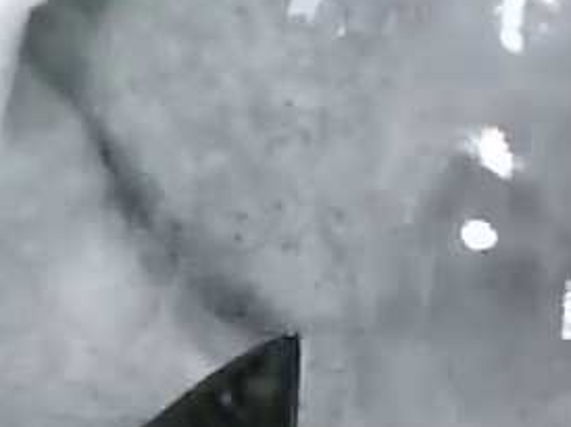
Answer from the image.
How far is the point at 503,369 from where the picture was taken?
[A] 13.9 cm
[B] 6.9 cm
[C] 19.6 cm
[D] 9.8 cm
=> [A]
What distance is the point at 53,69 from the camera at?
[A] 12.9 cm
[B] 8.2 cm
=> [A]
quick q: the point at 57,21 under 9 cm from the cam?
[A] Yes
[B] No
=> [B]
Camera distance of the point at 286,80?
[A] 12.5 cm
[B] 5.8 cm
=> [A]
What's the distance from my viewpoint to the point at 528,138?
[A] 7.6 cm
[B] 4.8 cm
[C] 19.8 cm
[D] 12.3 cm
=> [D]
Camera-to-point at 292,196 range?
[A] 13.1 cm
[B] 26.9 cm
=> [A]
